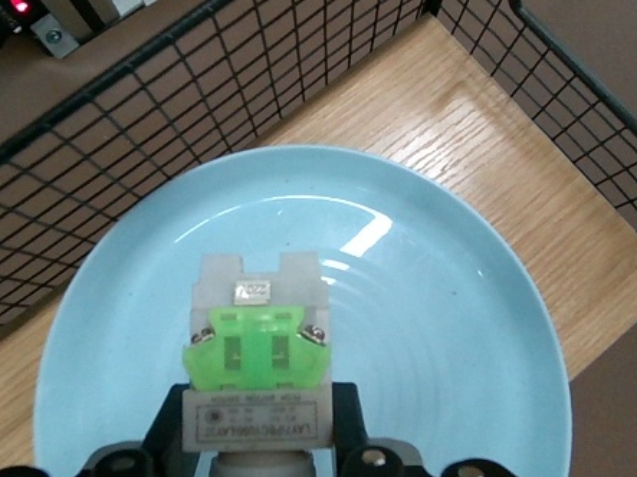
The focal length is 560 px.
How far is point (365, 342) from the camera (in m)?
0.21
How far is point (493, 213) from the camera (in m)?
0.23
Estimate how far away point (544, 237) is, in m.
0.22
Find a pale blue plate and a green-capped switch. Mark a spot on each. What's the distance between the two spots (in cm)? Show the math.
Pale blue plate: at (446, 341), depth: about 21.2 cm
Green-capped switch: at (258, 348), depth: about 14.2 cm
Offset across the image: about 6.8 cm
Depth offset = 21.2 - 14.2 = 7.0 cm
Straight-line distance = sqrt(offset across the image^2 + depth offset^2) = sqrt(6.8^2 + 7.0^2) = 9.8 cm
